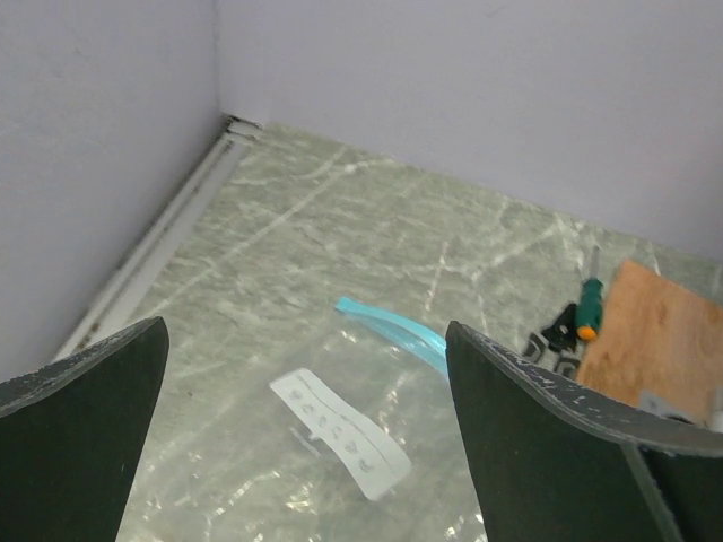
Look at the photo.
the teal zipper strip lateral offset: right: 9.0 centimetres
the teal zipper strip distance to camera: 50.3 centimetres
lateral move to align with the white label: right: 4.0 centimetres
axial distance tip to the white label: 3.2 centimetres
